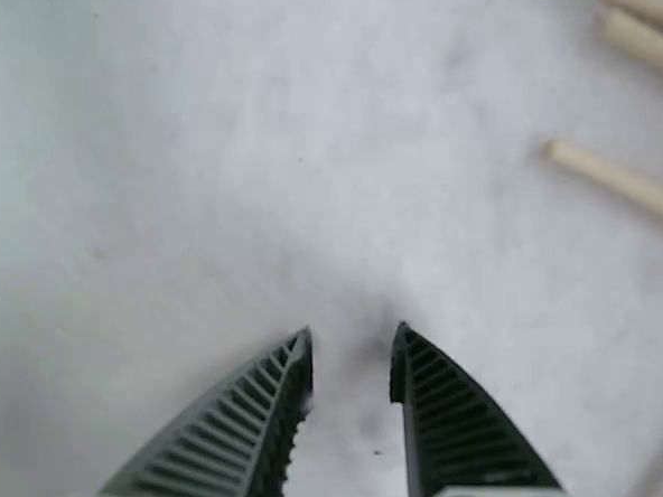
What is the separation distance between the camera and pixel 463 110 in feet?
0.399

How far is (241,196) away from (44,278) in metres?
0.061

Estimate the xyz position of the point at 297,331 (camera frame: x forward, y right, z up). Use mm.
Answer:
(131, -9, -22)

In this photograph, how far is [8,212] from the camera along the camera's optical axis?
5.63 inches

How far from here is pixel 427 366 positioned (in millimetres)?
106

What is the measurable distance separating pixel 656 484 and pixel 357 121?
0.114 m

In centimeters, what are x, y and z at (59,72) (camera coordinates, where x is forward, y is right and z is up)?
(13.8, -7.2, 4.7)

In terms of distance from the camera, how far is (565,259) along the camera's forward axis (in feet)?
0.393

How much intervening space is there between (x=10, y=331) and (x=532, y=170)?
14.8cm

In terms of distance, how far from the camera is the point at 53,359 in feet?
0.473

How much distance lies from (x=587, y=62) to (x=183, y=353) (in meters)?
0.123

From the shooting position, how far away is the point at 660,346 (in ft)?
0.386

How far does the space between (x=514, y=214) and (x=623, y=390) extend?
0.049m

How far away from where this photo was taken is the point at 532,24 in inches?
4.64

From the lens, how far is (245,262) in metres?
0.133

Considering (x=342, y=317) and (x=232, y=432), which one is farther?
(x=342, y=317)

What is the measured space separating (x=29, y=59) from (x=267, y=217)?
3.06 inches

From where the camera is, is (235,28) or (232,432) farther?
(235,28)

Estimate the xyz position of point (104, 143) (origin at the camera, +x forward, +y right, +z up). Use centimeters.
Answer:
(13.7, -6.0, 2.8)

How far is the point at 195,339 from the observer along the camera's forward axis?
0.137 m
